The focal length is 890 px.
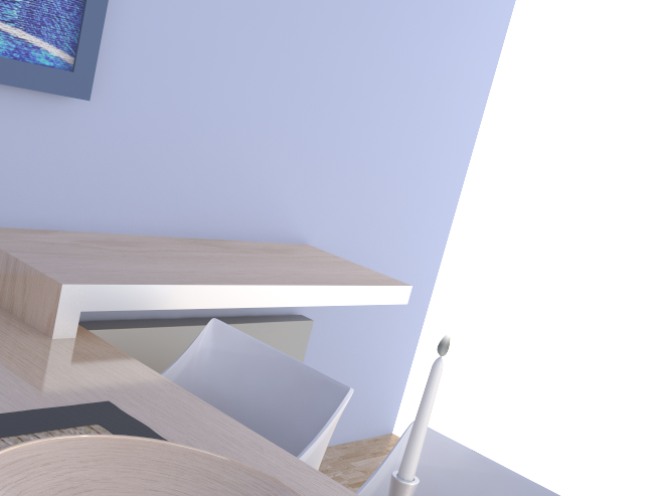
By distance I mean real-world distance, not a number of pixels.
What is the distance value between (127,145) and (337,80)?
850mm

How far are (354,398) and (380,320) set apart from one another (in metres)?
0.34

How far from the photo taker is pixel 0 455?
1129 millimetres

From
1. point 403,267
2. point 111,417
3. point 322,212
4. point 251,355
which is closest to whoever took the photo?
point 111,417

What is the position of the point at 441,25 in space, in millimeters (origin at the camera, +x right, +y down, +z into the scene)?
(402, -808, 3329)

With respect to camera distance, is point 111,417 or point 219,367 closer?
point 111,417

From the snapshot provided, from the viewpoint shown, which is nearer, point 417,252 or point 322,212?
point 322,212

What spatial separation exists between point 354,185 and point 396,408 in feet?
3.85

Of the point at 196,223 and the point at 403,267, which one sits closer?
the point at 196,223

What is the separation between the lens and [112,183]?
2.43 meters

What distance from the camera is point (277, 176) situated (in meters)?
2.91

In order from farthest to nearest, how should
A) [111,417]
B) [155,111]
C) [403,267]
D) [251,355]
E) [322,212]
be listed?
1. [403,267]
2. [322,212]
3. [155,111]
4. [251,355]
5. [111,417]

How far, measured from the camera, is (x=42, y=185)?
2.27 m

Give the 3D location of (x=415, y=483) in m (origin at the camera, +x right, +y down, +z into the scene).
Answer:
(0.12, 0.34, 1.28)

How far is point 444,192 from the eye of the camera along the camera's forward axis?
12.1ft

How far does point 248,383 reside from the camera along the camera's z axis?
2023 mm

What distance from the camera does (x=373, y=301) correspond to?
2.71 meters

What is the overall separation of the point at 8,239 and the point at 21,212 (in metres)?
0.16

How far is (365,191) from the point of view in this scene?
328cm

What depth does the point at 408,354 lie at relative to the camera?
3847mm

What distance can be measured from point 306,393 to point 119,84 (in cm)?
100

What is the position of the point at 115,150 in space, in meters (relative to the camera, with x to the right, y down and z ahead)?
(-0.58, -0.26, 2.41)

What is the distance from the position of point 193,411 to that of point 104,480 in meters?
0.46
